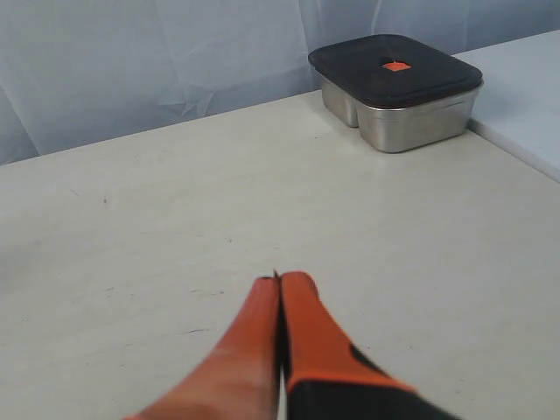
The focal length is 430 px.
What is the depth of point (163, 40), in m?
0.64
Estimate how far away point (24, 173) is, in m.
0.59
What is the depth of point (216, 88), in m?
0.69
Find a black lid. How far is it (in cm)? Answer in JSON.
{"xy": [429, 74], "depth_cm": 49.9}
